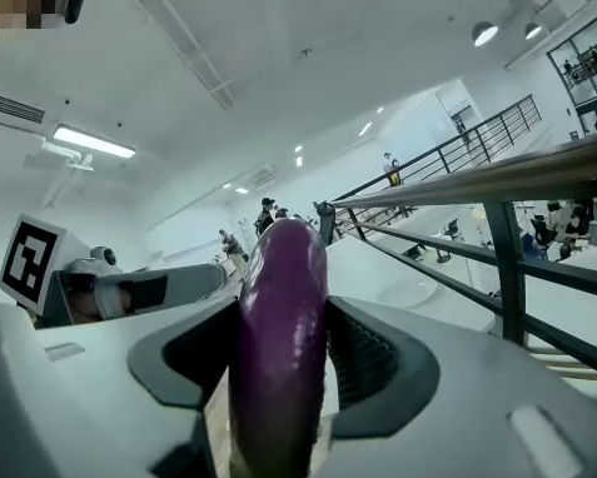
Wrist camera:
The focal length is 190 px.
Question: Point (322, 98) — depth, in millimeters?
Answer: 2669 mm

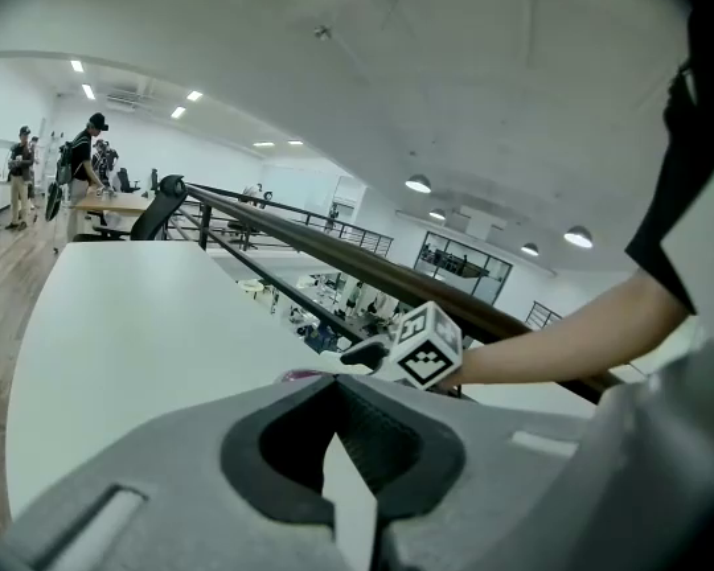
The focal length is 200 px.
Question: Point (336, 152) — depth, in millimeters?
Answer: 3556 mm

